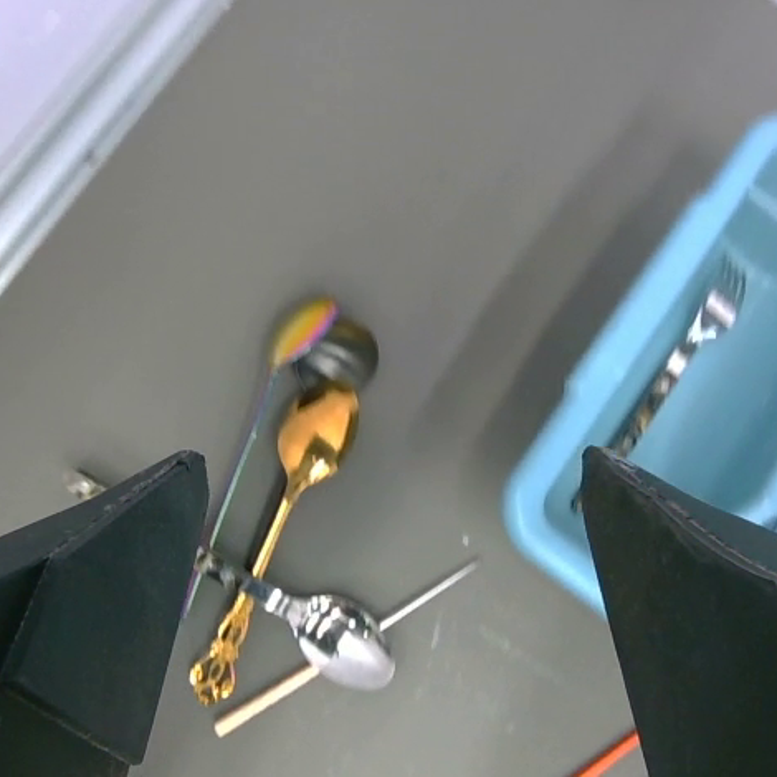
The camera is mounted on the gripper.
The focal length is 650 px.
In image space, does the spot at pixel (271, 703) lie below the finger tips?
Yes

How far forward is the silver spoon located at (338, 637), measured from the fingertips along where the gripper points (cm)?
4.3 cm

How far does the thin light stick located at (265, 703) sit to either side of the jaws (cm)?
Left: 7.2 cm

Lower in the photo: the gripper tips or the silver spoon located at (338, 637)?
The silver spoon located at (338, 637)

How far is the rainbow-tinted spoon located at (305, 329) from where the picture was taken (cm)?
37.8 cm

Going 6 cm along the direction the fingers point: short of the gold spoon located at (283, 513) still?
Yes

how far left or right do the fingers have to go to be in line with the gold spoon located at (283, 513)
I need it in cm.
Left: 6.2 cm

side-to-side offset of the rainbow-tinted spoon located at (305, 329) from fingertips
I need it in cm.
Left: 5.1 cm

